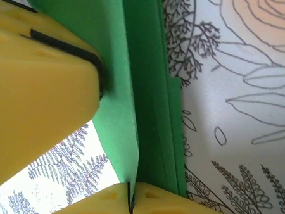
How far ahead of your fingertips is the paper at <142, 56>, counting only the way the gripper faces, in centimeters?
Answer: 0.6 centimeters
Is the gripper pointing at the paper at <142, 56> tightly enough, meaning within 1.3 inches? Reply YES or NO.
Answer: NO
